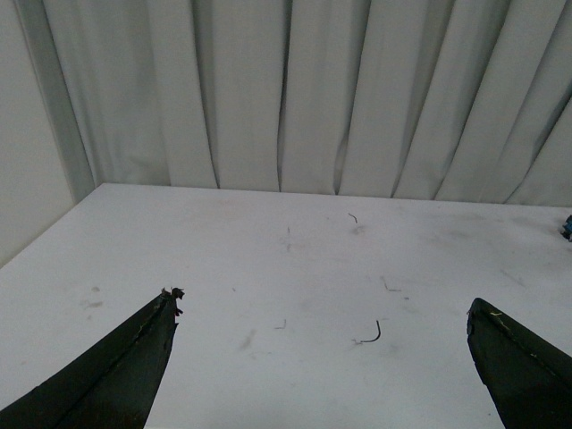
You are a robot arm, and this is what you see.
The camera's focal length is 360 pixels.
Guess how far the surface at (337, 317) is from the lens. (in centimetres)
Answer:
44.2 centimetres
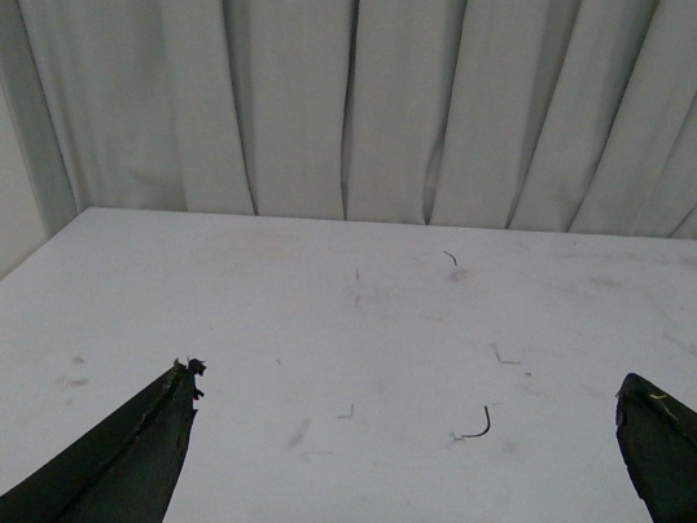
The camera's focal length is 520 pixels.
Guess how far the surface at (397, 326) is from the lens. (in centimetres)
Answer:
53.1 centimetres
